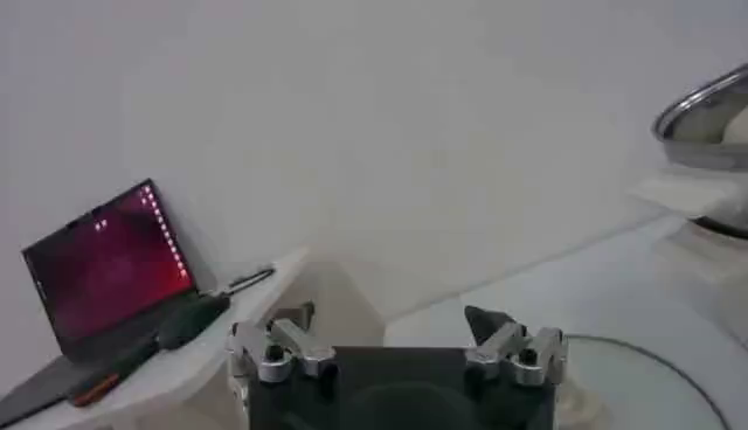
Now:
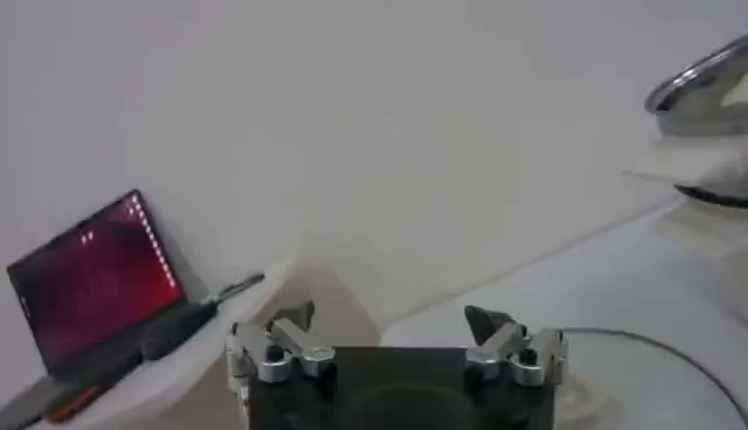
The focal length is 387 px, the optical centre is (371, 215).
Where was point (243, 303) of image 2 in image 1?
[254, 296]
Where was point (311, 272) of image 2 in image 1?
[318, 267]
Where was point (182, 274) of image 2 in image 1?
[194, 264]
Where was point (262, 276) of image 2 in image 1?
[271, 270]
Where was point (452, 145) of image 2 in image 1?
[462, 149]
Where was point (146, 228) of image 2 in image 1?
[158, 218]
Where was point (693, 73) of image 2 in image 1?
[699, 96]
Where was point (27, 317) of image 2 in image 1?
[43, 300]
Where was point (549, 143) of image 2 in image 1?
[557, 150]
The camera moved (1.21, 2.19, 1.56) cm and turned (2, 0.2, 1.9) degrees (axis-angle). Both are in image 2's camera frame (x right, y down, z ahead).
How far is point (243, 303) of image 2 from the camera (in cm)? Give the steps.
In image 1: (254, 296)
Lens distortion: small
With the camera's turn undone = (254, 296) rotated by (-2, -0.2, -1.9) degrees = (255, 314)
Parallax in x = 255 - 243 = 12 px
Pixels from centre = 255 - 371 = -116 px
Depth = (focal length · move right - pixels from centre · move ahead) / parallax = (387 · 1.21 - (-116) · 1.56) / 12 = (468.27 - (-180.96)) / 12 = 649.23 / 12 = 54.1 cm
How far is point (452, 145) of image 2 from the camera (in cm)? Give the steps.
In image 1: (462, 149)
Lens distortion: small
With the camera's turn undone = (462, 149) rotated by (-2, -0.2, -1.9) degrees = (458, 160)
Parallax in y = 160 - 145 = 15 px
Pixels from centre = 160 - 215 = -55 px
Depth = (focal length · move down - pixels from centre · move ahead) / parallax = (387 · 2.19 - (-55) · 1.56) / 15 = (847.53 - (-85.8)) / 15 = 933.33 / 15 = 62.2 cm
